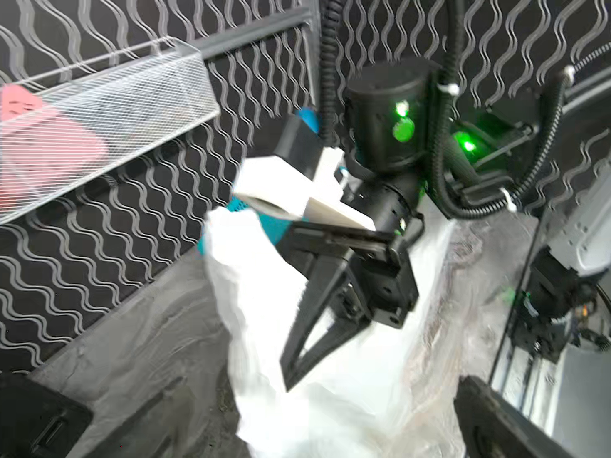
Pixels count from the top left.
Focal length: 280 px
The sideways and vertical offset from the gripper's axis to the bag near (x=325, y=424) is 0.3 cm to the left and 9.4 cm down.
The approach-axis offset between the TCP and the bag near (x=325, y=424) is 4.7 cm.
